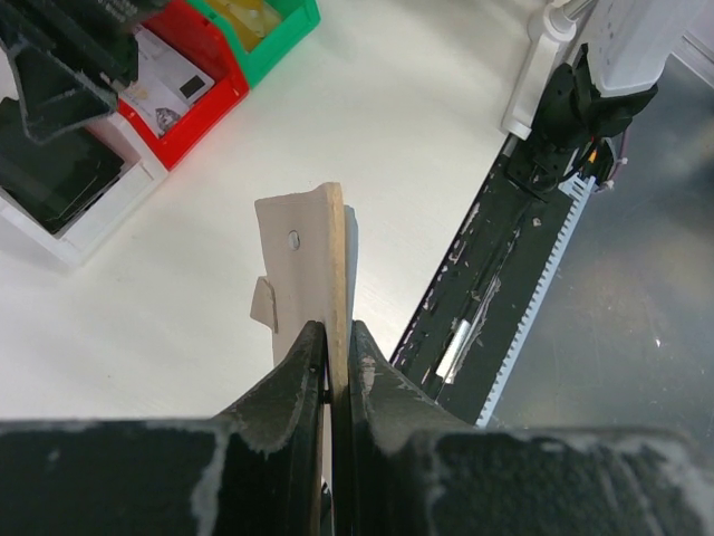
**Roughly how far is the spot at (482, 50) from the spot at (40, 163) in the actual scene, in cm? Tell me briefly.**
Estimated: 51.9 cm.

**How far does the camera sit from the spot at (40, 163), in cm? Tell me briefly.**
It's about 42.0 cm away.

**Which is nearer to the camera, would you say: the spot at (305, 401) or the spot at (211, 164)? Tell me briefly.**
The spot at (305, 401), by the look of it.

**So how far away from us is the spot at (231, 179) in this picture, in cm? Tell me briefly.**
Approximately 49.0 cm.

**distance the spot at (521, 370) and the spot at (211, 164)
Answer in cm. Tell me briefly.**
My estimate is 40.6 cm.

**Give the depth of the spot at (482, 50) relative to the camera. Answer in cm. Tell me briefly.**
That's 61.9 cm.

